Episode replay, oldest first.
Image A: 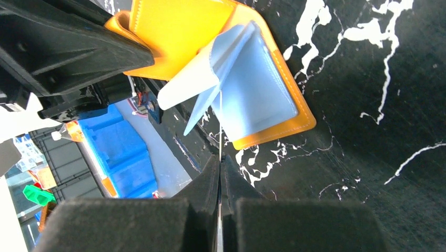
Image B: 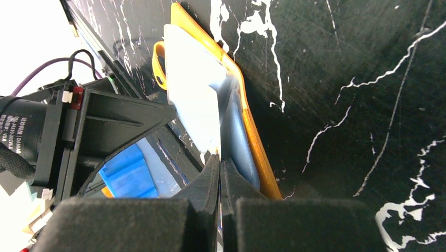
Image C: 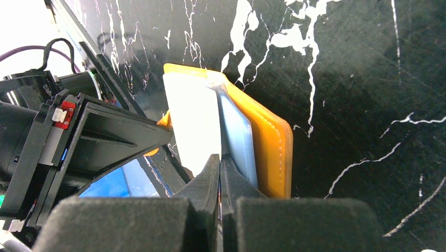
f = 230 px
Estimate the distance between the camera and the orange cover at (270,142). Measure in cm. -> approximately 12.0 cm
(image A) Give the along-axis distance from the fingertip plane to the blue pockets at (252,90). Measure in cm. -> approximately 5.3 cm
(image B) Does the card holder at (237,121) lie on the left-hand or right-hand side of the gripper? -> right
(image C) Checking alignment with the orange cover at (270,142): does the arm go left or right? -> right
